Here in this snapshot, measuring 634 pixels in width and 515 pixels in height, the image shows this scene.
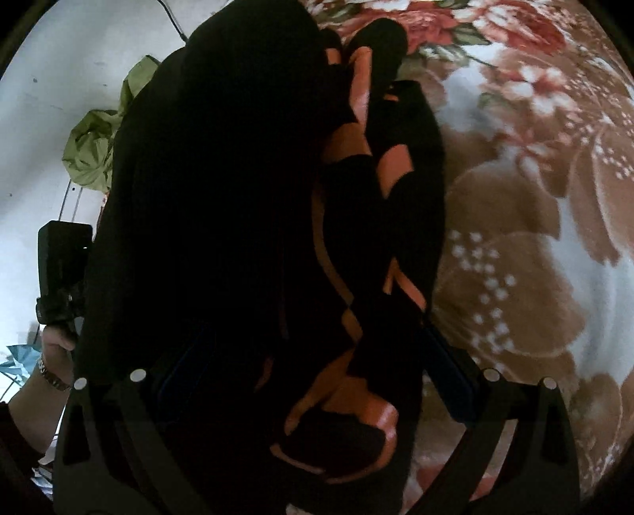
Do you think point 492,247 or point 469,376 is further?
point 492,247

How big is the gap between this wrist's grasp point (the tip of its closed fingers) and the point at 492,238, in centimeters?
10.6

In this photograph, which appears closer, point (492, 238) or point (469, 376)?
point (469, 376)

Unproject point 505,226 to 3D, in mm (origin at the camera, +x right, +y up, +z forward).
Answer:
(102, 16, 101)

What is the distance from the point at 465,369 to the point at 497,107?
0.521 feet

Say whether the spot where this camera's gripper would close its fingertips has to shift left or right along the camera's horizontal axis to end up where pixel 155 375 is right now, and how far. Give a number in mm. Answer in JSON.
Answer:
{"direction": "left", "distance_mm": 59}

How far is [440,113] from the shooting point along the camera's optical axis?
0.420ft

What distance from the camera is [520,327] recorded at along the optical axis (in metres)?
0.088

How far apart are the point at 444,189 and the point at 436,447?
0.149m

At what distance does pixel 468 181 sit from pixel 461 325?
81mm

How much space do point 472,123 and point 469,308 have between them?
11.5cm

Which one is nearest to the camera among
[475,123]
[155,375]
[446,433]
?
[155,375]

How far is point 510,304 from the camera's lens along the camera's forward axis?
0.093 m

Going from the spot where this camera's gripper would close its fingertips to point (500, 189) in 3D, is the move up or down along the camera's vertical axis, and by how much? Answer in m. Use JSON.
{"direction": "up", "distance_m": 0.074}

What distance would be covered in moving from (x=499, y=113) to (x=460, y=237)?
3.70 inches

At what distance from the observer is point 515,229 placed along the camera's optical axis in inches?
3.84

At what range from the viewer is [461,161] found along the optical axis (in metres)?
0.119

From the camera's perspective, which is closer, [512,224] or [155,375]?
[155,375]

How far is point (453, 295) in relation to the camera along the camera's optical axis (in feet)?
0.367

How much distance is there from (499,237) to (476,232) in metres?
0.014

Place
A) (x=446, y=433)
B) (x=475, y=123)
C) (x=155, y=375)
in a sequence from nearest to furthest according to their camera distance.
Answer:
(x=155, y=375)
(x=446, y=433)
(x=475, y=123)

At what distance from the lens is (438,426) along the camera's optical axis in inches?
3.77

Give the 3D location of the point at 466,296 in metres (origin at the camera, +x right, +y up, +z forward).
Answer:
(0.078, -0.021, 0.108)

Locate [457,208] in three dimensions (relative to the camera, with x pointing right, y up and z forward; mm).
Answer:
(79, 27, 118)

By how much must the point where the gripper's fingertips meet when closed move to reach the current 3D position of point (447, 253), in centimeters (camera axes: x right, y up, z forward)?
(7.0, 3.8, -1.2)

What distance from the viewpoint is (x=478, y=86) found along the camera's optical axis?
0.365ft

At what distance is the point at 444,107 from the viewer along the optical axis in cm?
12.6
